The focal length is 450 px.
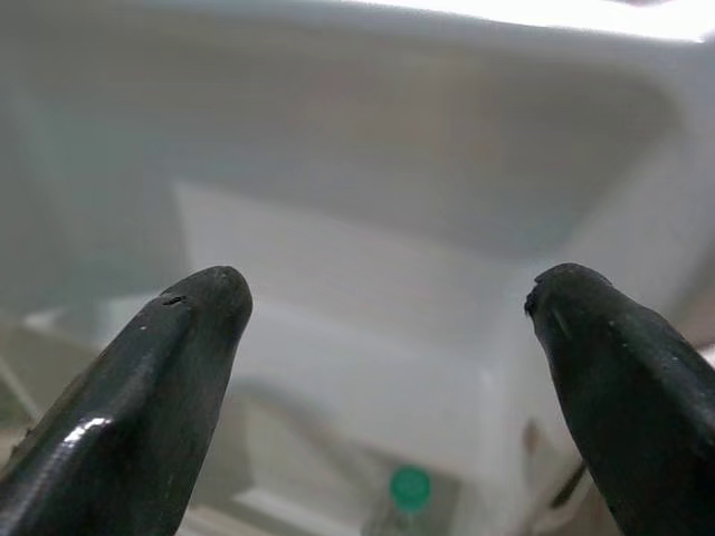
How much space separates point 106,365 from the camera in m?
0.063

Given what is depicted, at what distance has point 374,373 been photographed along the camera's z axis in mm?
245

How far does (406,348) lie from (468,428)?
5.2 centimetres

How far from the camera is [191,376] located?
7.1cm

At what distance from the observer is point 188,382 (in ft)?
0.228

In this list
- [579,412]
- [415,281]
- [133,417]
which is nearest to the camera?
[133,417]

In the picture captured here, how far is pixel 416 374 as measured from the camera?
24.2cm

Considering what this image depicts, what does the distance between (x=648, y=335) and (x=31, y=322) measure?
0.322 m

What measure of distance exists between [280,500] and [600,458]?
1.511 ft

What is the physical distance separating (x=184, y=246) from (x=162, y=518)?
0.752 ft

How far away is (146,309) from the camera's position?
0.248 ft

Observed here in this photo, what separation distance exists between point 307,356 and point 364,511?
0.222 metres

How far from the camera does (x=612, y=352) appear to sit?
7.1cm

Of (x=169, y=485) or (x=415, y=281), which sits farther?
(x=415, y=281)

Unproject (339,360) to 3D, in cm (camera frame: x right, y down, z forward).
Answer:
(-1.0, 5.3, 25.1)

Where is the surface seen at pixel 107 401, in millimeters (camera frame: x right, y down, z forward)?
(-33, 18, 58)

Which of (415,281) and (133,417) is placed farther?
(415,281)

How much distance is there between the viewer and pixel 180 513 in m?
0.071

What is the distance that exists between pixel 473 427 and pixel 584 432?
15.0 cm

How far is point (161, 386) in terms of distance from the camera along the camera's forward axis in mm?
62

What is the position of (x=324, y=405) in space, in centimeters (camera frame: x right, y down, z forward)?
(-1.7, 7.4, 23.4)

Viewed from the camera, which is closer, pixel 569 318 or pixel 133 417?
pixel 133 417

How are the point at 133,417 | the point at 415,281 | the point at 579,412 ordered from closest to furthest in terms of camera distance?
the point at 133,417 → the point at 579,412 → the point at 415,281
